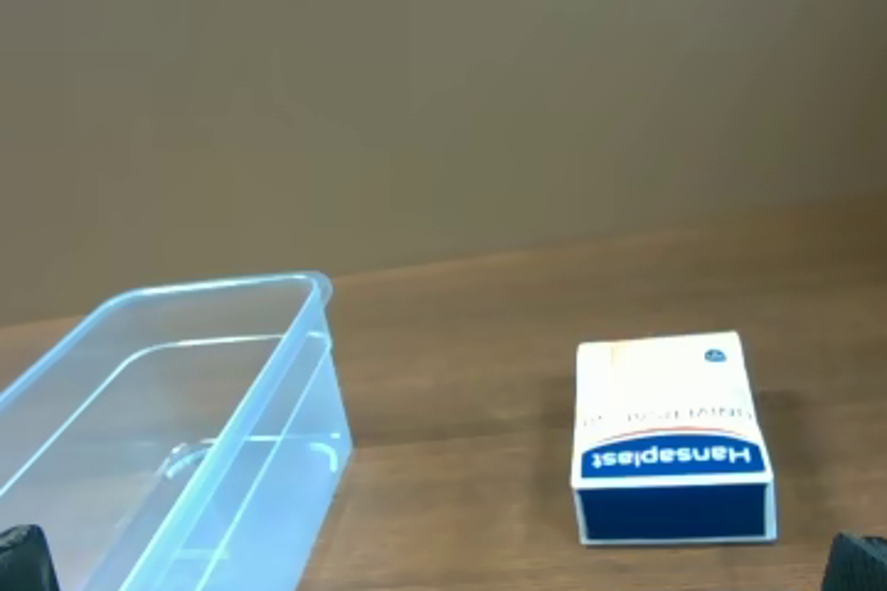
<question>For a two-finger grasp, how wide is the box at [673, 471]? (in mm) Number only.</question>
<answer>76</answer>
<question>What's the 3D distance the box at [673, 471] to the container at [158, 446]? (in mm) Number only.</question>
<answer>282</answer>
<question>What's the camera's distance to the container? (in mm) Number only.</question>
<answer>443</answer>
